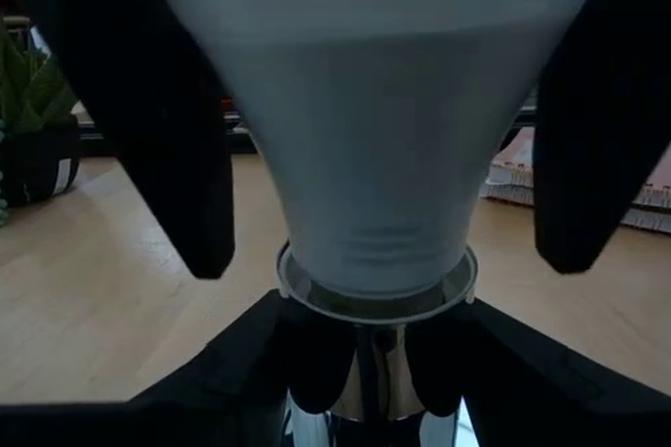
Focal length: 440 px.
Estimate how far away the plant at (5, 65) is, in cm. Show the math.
Real size ≈ 6.9 cm
Endpoints: (5, 28), (5, 131)
Size in the image = 131 − 28 = 103 px
Depth = focal length × real size / size in the image = 440 × 6.9 / 103 = 29.5 cm
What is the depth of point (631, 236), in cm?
24.3
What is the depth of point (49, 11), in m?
0.046
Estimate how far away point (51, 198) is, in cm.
35.2
